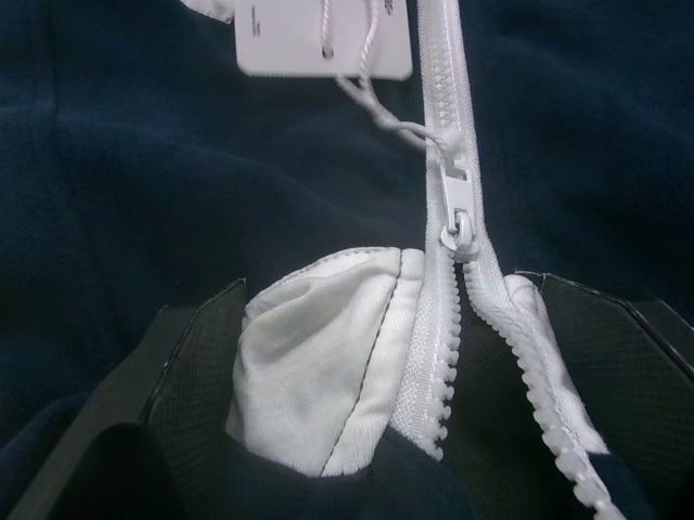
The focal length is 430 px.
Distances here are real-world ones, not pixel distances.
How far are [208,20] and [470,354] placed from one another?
122 millimetres

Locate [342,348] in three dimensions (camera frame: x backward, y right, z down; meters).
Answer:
(-0.087, -0.001, 0.018)

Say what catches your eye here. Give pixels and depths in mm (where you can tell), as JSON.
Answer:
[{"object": "thin string", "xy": [380, 111]}, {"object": "zipper", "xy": [445, 217], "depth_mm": 102}]

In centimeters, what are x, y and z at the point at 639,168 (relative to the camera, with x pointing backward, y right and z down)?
(-10.6, 7.3, -2.3)

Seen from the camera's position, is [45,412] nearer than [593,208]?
Yes

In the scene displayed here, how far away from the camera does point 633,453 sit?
7.0 centimetres

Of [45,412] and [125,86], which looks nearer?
[45,412]

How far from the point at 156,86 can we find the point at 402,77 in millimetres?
68

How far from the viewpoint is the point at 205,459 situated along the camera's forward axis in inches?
2.88

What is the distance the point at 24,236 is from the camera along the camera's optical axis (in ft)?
0.279

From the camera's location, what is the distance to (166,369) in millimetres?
63

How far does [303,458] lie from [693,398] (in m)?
0.062

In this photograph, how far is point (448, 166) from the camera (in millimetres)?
105

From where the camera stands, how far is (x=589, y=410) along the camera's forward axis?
0.080 meters

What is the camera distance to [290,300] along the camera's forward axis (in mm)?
93

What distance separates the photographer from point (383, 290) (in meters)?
0.093

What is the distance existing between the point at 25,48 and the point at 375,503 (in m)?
0.132

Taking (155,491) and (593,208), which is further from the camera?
(593,208)
